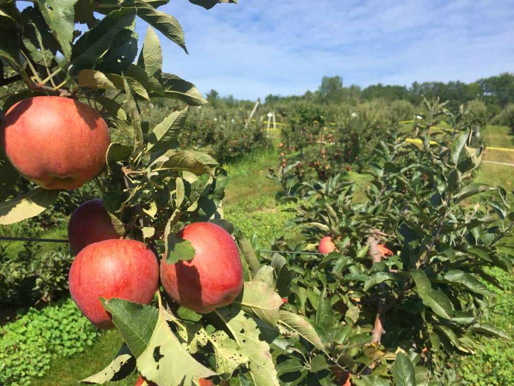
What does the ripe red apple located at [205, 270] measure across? 7.3 centimeters.
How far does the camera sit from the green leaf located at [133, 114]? 34.3 centimeters.
